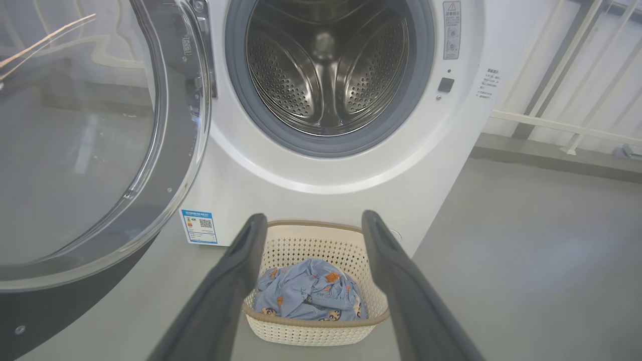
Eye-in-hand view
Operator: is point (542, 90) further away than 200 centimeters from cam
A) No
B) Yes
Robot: A)
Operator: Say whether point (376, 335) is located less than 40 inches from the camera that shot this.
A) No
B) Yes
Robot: B)
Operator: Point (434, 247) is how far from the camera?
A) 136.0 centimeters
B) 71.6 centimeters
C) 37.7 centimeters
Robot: B)
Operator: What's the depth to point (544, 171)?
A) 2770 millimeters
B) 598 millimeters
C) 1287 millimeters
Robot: C)
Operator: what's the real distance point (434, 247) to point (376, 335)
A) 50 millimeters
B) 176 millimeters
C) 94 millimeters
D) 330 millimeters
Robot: D)
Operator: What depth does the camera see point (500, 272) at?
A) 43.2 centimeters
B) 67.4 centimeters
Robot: B)
